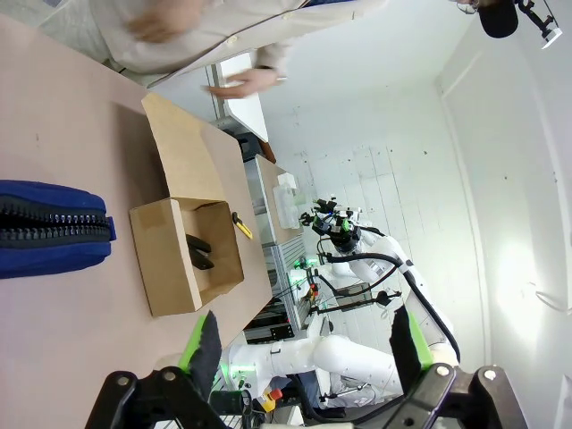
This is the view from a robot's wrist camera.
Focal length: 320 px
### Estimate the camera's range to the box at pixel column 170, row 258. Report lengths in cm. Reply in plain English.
The distance between the lens and the box at pixel column 170, row 258 is 48.3 centimeters.

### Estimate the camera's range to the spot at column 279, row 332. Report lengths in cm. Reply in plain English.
The distance between the lens and the spot at column 279, row 332 is 204.3 centimeters.

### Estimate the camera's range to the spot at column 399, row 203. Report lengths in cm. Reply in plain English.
The distance between the lens and the spot at column 399, row 203 is 333.5 centimeters.

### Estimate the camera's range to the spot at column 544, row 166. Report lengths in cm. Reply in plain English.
The distance between the lens and the spot at column 544, row 166 is 165.9 centimeters.

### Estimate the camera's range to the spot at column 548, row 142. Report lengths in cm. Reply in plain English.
The distance between the lens and the spot at column 548, row 142 is 154.6 centimeters.

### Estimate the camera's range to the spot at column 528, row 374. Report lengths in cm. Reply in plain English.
The distance between the lens and the spot at column 528, row 374 is 212.9 centimeters.

